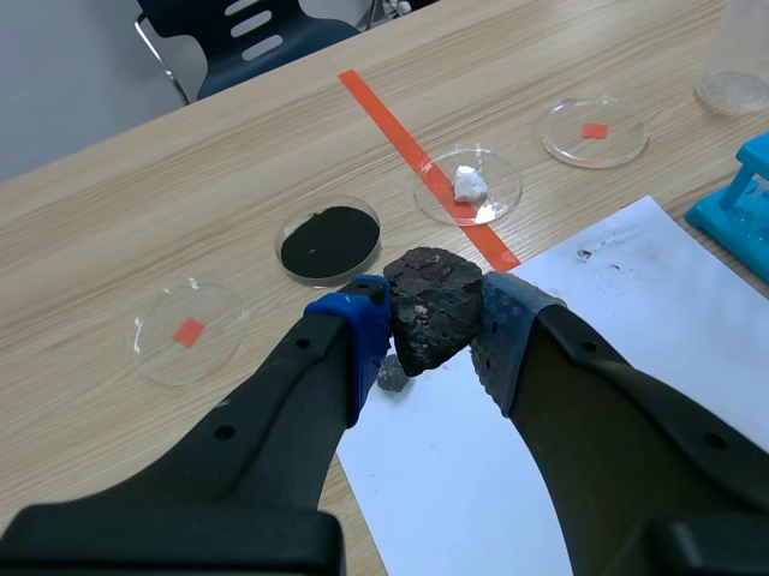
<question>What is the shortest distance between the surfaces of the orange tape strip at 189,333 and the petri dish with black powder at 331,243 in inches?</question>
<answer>Around 3.0 inches.</answer>
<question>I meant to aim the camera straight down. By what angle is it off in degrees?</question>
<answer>Around 35°.</answer>
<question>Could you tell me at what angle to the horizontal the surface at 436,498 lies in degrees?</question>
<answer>Around 0°.</answer>
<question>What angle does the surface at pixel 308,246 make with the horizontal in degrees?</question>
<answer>Around 2°.</answer>
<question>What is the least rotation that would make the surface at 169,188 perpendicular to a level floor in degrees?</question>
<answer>Around 90°.</answer>
